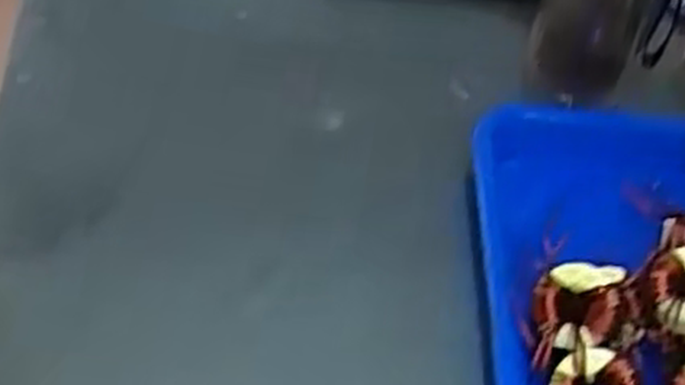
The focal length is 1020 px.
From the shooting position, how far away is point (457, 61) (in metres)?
0.63

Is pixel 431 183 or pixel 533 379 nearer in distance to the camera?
pixel 533 379

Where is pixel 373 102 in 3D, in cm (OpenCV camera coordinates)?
(1.9, -5.6, 63.2)

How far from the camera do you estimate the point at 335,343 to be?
49.7cm

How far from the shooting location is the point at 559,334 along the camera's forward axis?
454mm

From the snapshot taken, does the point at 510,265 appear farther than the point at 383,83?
No

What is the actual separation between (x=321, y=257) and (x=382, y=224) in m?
0.05

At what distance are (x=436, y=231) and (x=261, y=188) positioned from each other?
10.0 centimetres

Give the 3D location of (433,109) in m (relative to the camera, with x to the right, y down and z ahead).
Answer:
(0.055, -0.050, 0.614)

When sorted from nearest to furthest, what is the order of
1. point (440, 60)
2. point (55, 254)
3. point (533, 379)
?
1. point (533, 379)
2. point (55, 254)
3. point (440, 60)

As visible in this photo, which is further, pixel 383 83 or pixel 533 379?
pixel 383 83

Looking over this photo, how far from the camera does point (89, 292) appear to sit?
494 millimetres

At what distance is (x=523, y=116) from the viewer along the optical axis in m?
0.56

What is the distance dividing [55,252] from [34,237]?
0.050 ft

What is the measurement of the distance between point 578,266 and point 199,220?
0.657ft

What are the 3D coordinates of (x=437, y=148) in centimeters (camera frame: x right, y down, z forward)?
(5.6, -2.5, 59.6)

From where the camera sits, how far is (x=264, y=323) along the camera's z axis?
1.610 ft

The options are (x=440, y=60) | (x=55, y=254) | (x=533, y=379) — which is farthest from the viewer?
(x=440, y=60)

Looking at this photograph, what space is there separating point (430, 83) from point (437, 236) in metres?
0.12

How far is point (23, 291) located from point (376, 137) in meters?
0.23

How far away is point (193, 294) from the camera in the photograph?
1.634ft

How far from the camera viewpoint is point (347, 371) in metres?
0.49

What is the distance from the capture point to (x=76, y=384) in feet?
1.52
